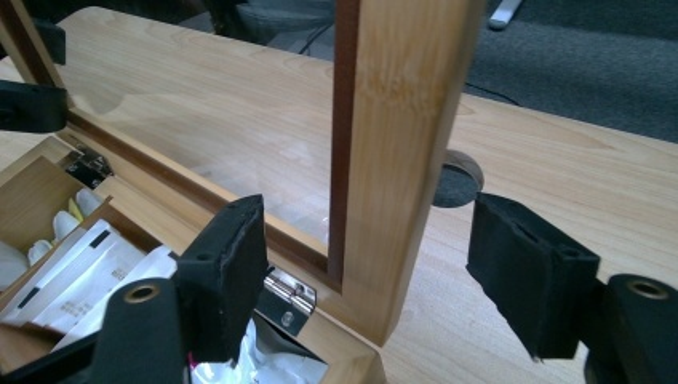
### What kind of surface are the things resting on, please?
A light wood-look tabletop.

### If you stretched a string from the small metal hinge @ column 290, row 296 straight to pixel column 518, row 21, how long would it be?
162.0 cm.

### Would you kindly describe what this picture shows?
A black gripper is around the edge of a raised wooden-framed clear lid on a wooden box holding white packets, on a light wood-look table.

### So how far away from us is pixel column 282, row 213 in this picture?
24.2 cm.

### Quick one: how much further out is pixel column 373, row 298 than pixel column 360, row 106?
3.5 cm.

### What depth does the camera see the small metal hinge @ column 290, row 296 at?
13.2 cm.

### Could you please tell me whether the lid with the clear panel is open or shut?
It is open.

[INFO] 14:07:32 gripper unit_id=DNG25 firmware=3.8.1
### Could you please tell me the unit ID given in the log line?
DNG25

